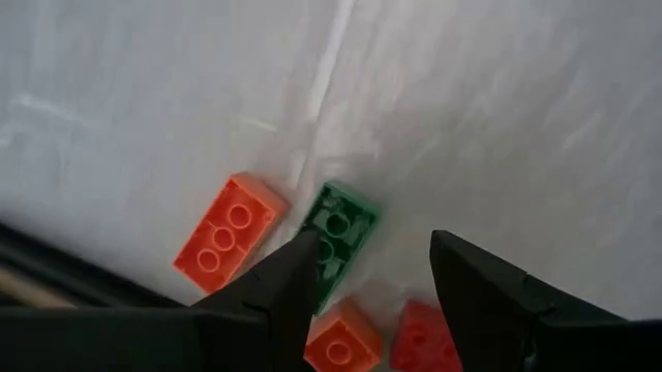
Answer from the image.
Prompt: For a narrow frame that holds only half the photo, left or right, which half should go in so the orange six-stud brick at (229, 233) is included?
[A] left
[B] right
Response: A

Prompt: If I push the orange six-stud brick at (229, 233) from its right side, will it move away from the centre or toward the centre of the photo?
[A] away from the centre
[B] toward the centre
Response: A

